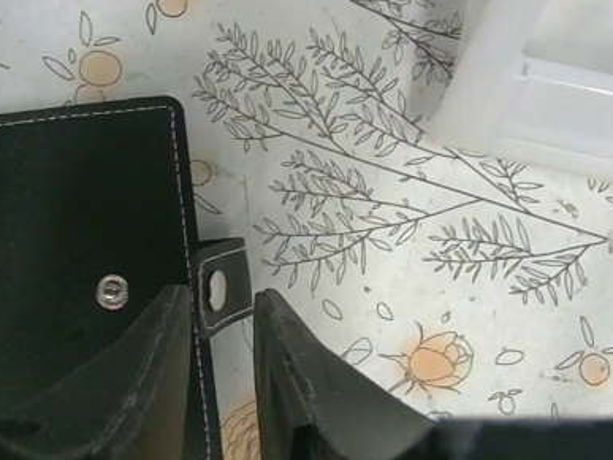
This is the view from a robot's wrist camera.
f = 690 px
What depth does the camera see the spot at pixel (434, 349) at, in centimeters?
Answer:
~20.9 cm
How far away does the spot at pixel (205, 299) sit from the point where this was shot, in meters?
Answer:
~0.174 m
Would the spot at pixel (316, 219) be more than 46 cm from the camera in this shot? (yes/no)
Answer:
no
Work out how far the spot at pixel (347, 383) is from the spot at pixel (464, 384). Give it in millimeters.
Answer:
~125 mm
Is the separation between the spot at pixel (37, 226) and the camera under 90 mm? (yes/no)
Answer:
no
